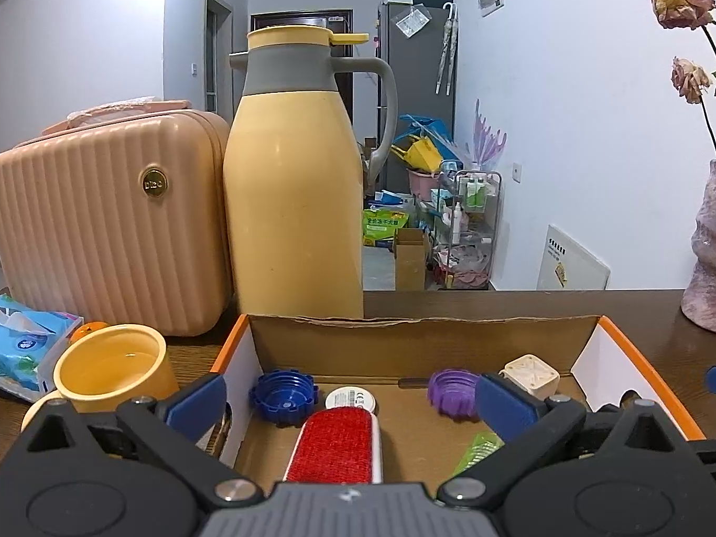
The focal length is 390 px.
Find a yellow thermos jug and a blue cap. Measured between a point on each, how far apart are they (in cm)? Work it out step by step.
Yellow thermos jug: at (296, 181), depth: about 32.9 cm
Blue cap: at (283, 396), depth: about 30.2 cm
Offset across the image: about 17.8 cm
Depth offset = 32.9 - 30.2 = 2.7 cm
Distance = sqrt(offset across the image^2 + depth offset^2) = sqrt(17.8^2 + 2.7^2) = 18.0 cm
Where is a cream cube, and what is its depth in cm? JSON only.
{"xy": [532, 375], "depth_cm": 29.8}
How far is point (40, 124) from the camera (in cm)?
211.5
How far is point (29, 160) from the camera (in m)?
0.289
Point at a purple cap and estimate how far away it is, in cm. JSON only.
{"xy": [453, 394], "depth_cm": 30.1}
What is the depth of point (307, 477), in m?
0.191
